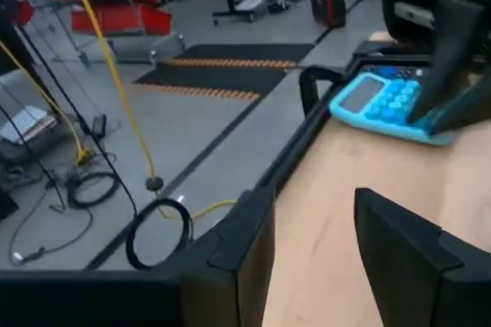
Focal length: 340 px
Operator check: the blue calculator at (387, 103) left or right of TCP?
Right

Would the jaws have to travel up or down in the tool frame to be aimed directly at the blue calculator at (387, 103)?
Down

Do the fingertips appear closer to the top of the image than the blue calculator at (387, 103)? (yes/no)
No

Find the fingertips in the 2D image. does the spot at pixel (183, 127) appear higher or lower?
Higher

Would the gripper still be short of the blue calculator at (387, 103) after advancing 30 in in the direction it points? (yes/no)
No

